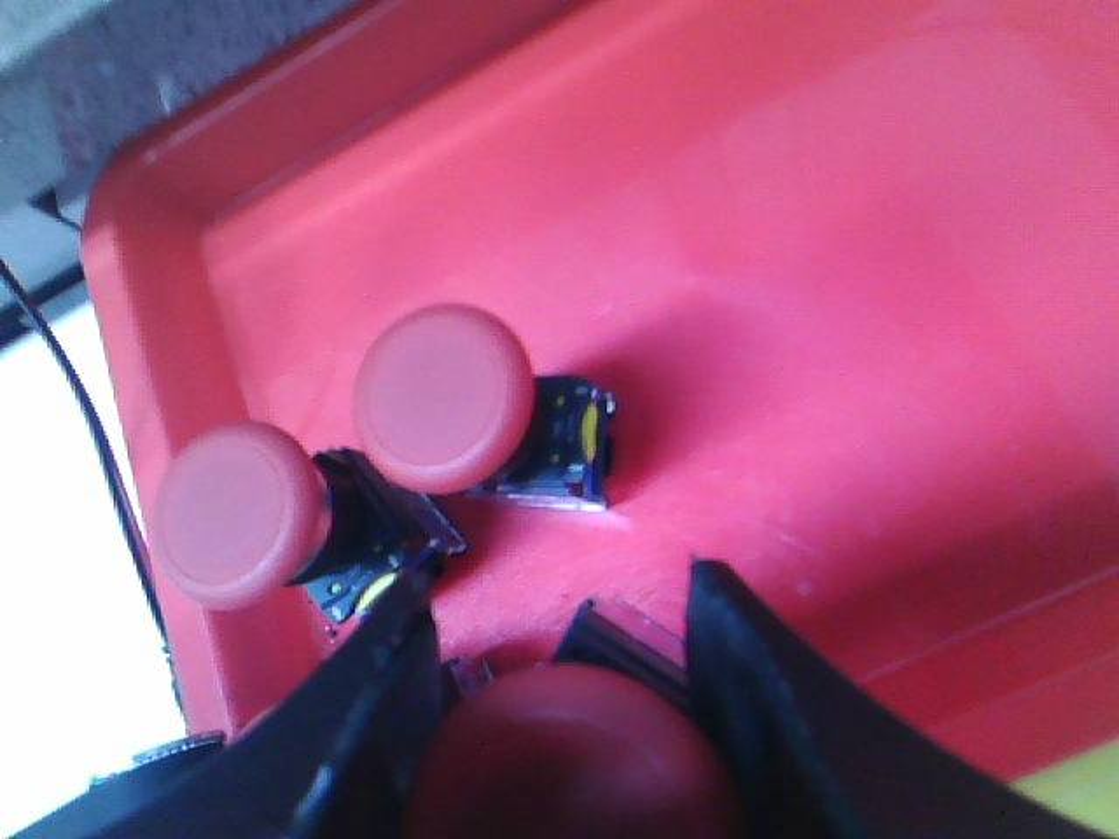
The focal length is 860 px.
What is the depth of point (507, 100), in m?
0.271
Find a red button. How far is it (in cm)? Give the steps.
Pixel: (444, 392)
Edges: (444, 305), (444, 492)
Size in the image = 492 − 305 = 187 px
Actual size ≈ 3.7 cm
Distance = focal length × actual size / size in the image = 860 × 3.7 / 187 = 17.0 cm
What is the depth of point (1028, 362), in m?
0.206
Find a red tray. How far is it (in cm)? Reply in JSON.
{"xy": [817, 228], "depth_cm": 23.0}
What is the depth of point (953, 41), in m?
0.233
